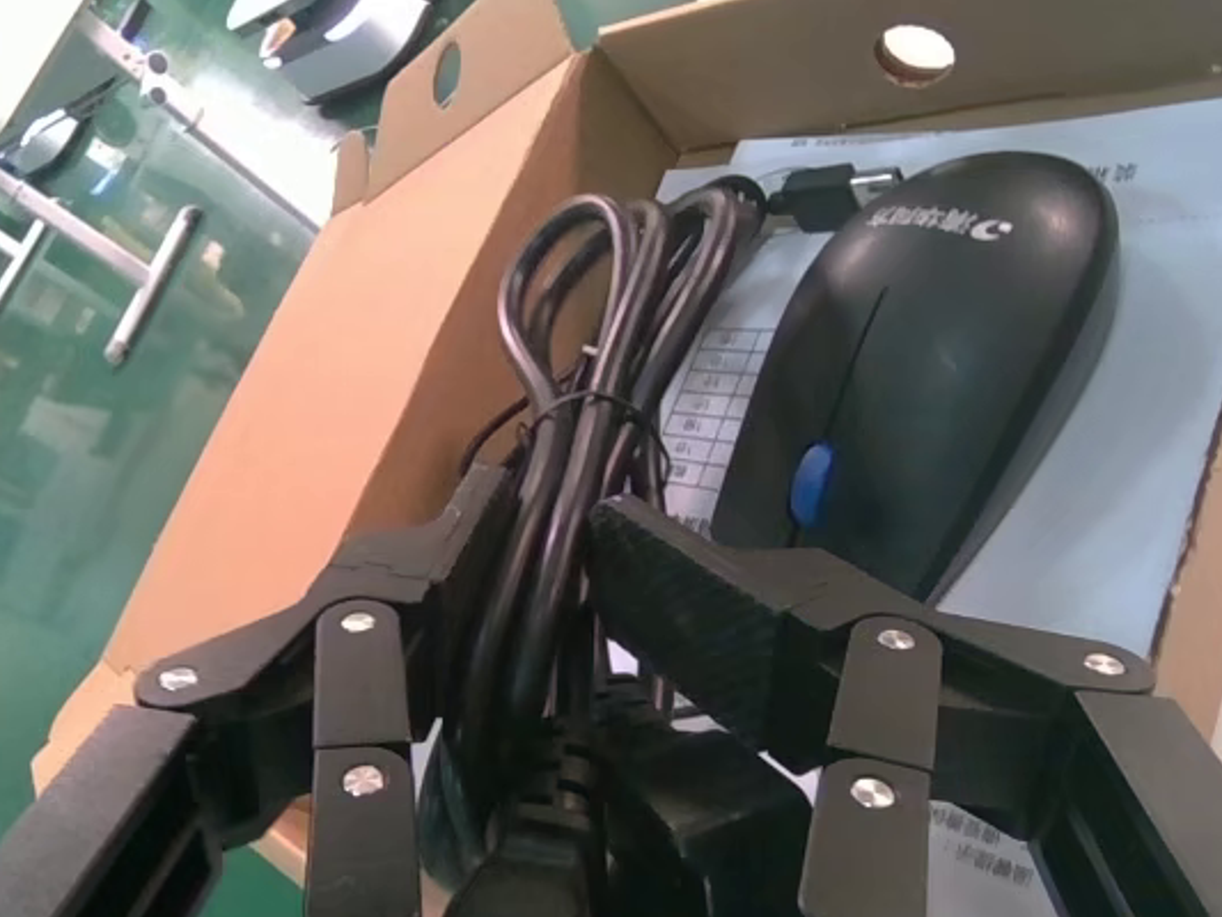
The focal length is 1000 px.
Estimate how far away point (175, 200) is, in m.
3.130
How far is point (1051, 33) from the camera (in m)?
0.216
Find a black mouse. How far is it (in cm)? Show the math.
Location: (918, 356)
Opposite edges: (792, 301), (1035, 419)
Size in pixels = sqrt((1035 - 792)^2 + (419 - 301)^2) = 270 px
True size ≈ 5.9 cm
Depth = focal length * true size / size in pixels = 1000 * 5.9 / 270 = 21.9 cm
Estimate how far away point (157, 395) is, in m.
2.570
